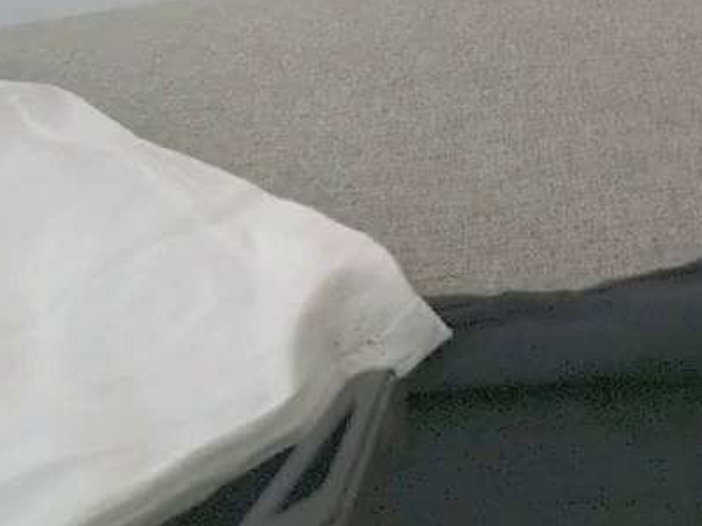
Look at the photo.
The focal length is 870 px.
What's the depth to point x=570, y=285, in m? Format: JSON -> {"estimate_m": 0.187}
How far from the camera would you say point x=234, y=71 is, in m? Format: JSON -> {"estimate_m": 0.314}
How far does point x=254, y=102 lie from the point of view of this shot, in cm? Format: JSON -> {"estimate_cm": 29.0}
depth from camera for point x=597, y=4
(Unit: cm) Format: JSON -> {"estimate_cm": 29.6}
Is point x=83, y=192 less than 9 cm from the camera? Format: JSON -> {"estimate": false}
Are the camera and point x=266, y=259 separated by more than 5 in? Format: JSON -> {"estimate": true}
